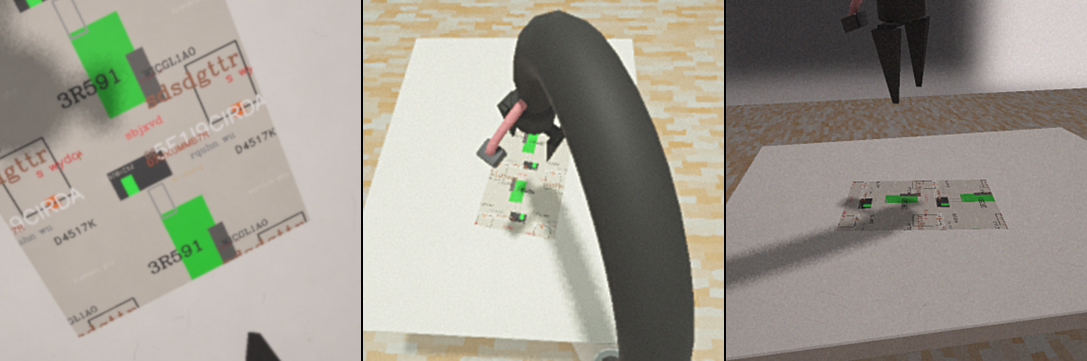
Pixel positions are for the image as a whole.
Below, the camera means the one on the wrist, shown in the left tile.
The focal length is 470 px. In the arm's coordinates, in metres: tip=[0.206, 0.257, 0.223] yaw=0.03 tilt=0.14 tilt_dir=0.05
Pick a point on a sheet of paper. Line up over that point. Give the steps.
Sheet of paper: pixel (98, 91)
Going straight down, the gripper lands at: (61, 119)
Offset right in the picture ≈ 0.026 m
Offset up in the picture ≈ 0.019 m
Picture right, in the arm's axes = (cos(yaw), sin(yaw)) = (cos(0.03), sin(0.03)) = (1.000, 0.030)
Picture up, in the arm's axes = (-sin(yaw), cos(yaw)) = (-0.030, 1.000)
Move = offset right × picture right + offset up × picture up = 0.026 × (1.000, 0.030) + 0.019 × (-0.030, 1.000) = (0.025, 0.020) m
New position = tip + move = (0.206, 0.257) + (0.025, 0.020) = (0.231, 0.277) m
Length of the move = √(0.025² + 0.020²) = 0.032 m
Lined up before the move (within 0.02 m)? 0.032 ≥ 0.02, so no
